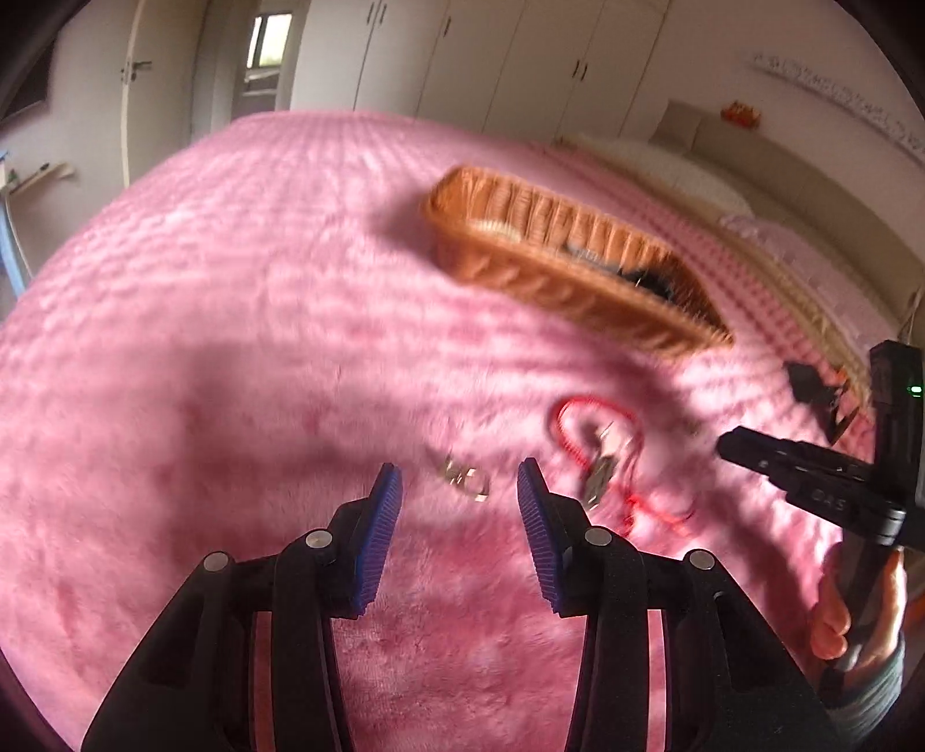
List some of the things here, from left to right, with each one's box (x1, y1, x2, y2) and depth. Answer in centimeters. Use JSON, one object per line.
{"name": "brown wicker basket", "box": [423, 167, 733, 356], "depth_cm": 32.2}
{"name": "small metal clip", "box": [443, 455, 490, 502], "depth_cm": 16.0}
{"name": "red cord bracelet", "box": [550, 395, 691, 537], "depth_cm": 18.2}
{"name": "white pillow", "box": [569, 135, 753, 216], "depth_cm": 87.3}
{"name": "small metal clip", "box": [582, 455, 617, 511], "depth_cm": 17.9}

